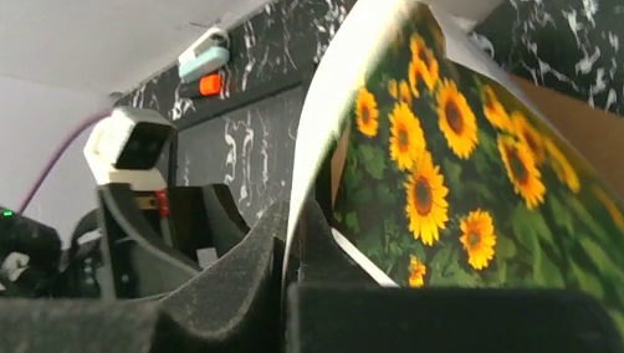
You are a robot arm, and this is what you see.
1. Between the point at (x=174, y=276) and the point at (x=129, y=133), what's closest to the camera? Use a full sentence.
Of the point at (x=174, y=276) and the point at (x=129, y=133), the lower depth value goes to the point at (x=174, y=276).
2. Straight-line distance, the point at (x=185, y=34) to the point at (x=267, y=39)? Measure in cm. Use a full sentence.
The direct distance between the point at (x=185, y=34) and the point at (x=267, y=39) works out to 19.8 cm.
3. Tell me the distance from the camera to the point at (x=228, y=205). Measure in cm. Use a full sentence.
The z-distance from the camera to the point at (x=228, y=205) is 42.2 cm.
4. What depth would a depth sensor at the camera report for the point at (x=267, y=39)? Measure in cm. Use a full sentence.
Relative to the camera, the point at (x=267, y=39) sits at a depth of 73.0 cm.
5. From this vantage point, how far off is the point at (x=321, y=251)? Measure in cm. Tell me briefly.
The point at (x=321, y=251) sits 10.2 cm from the camera.
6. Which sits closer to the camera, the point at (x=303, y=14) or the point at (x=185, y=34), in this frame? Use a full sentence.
Comparing the point at (x=303, y=14) and the point at (x=185, y=34), the smaller distance from the camera belongs to the point at (x=303, y=14).
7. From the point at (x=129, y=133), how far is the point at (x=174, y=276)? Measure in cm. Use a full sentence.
Taking depth into account, the point at (x=129, y=133) and the point at (x=174, y=276) are 11.2 cm apart.
